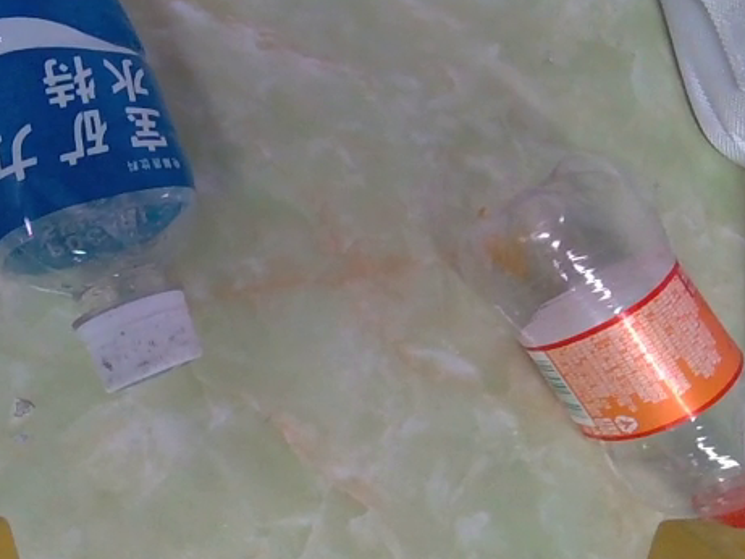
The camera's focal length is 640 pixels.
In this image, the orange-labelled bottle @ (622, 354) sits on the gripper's right.
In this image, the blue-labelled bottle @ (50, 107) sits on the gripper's left.
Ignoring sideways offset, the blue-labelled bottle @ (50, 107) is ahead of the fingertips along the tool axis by 9.0 cm.
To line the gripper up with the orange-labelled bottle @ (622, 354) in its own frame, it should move 8.9 cm to the right and 3.2 cm down.
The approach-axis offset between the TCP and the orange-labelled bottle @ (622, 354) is 9.6 cm.
